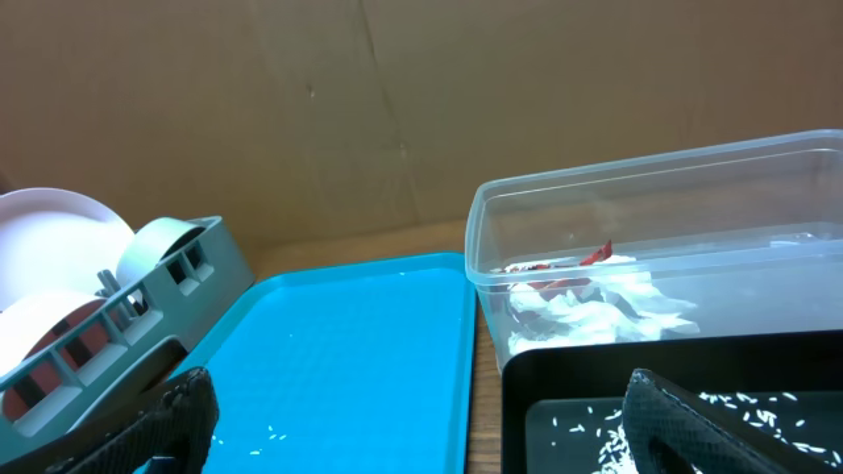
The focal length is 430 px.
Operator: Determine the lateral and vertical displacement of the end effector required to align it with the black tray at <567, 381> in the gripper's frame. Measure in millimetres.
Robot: right 104 / down 148
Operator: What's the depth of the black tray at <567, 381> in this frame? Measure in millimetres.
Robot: 302
